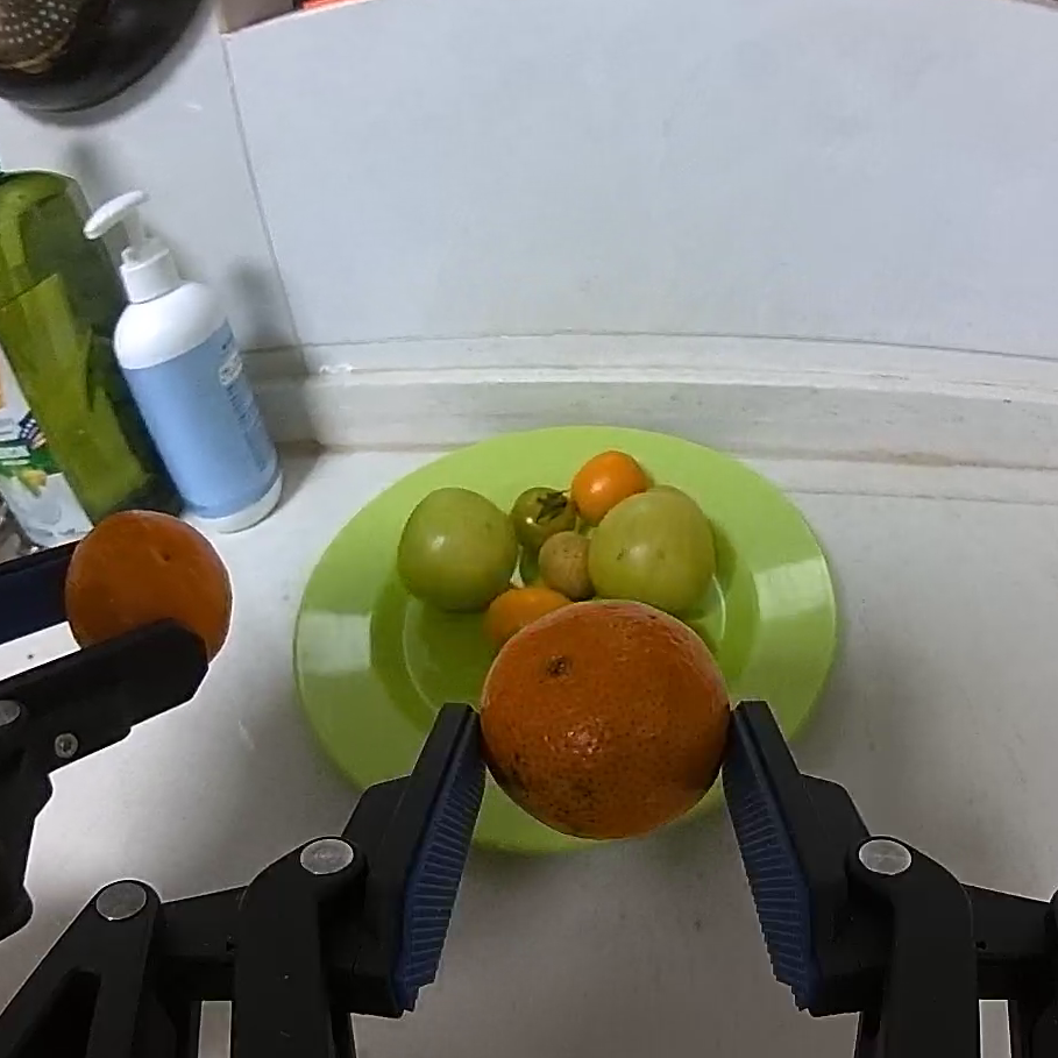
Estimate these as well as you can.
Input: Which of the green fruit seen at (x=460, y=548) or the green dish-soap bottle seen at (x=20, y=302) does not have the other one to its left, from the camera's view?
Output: the green dish-soap bottle
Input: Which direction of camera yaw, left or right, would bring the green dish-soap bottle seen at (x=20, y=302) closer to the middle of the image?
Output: left
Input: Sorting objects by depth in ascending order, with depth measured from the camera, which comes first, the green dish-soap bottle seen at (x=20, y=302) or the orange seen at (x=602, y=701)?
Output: the orange
